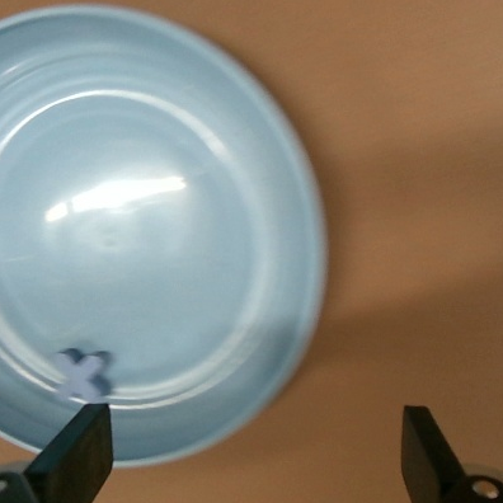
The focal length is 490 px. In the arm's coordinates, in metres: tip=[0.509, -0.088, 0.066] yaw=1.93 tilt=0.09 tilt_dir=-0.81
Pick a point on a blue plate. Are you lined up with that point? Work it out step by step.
Blue plate: pixel (131, 191)
Where the gripper would land: (272, 379)
Error right in the image ≈ -0.066 m
Error up in the image ≈ 0.080 m
Image right, in the arm's axes = (cos(yaw), sin(yaw)) = (cos(1.93), sin(1.93)) = (-0.352, 0.936)
Image up, in the arm's axes = (-sin(yaw), cos(yaw)) = (-0.936, -0.352)
Move = error right × image right + error up × image up = -0.066 × (-0.352, 0.936) + 0.080 × (-0.936, -0.352) = (-0.052, -0.090) m
Target = tip + move = (0.509, -0.088) + (-0.052, -0.090) = (0.457, -0.178) m
Distance to move = √((-0.052)² + (-0.090)²) = 0.104 m
Lined up (within 0.02 m)? 0.104 ≥ 0.02, so no
